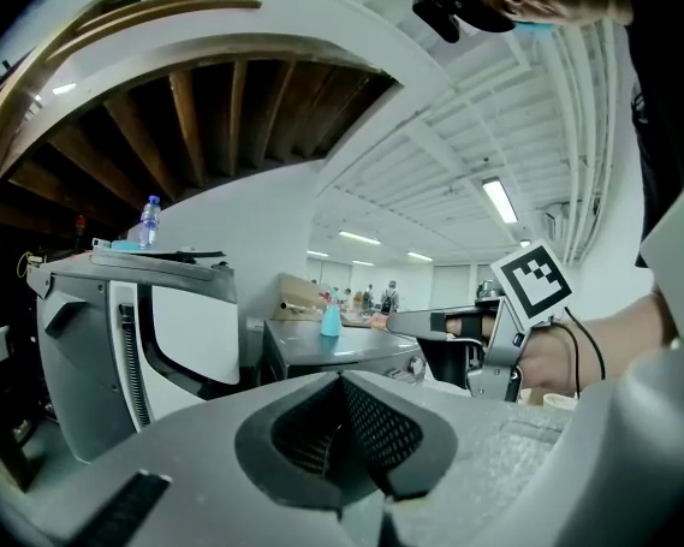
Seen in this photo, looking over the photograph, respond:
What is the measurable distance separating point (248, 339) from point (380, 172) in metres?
2.545

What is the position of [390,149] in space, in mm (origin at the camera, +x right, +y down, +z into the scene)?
(564, -1456, 1850)

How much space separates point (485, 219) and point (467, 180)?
1.651 meters

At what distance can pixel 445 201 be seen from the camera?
8.846 ft

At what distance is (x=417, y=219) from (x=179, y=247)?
13.006ft

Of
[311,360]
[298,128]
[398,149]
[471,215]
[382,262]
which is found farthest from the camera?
[382,262]

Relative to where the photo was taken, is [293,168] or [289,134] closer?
[289,134]

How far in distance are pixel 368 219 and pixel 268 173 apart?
2668 mm

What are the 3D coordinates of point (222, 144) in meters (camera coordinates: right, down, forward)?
(-0.855, -0.936, 1.003)

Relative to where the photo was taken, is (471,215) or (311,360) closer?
(311,360)

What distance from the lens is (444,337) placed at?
0.159 metres

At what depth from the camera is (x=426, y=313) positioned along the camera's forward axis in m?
0.175

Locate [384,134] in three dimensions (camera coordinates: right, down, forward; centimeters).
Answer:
(37.2, -123.5, 135.0)

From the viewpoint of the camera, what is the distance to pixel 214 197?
1433mm

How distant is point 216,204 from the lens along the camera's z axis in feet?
4.760

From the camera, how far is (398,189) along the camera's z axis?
2671 mm

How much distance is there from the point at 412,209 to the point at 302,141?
2427mm

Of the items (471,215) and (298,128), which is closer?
(298,128)

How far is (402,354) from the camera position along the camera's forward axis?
0.610 m

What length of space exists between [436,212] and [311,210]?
8.021ft

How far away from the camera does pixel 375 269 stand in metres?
5.485

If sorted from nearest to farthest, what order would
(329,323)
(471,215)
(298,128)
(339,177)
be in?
1. (329,323)
2. (298,128)
3. (339,177)
4. (471,215)

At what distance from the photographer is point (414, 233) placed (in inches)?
171.43
